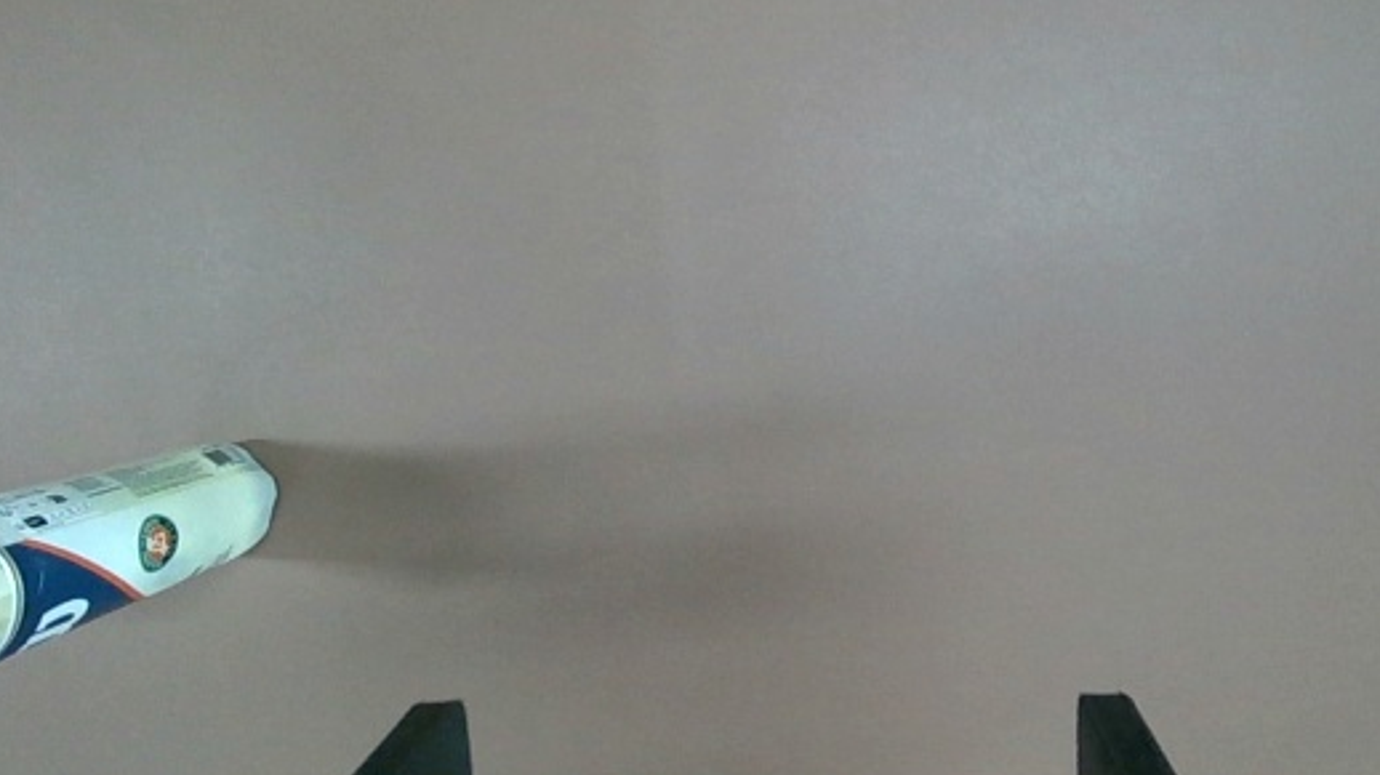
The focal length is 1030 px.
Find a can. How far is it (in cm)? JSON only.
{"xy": [134, 536], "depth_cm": 48.3}
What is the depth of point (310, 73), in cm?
61.9
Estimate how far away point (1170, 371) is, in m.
0.619
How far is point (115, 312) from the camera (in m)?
0.632
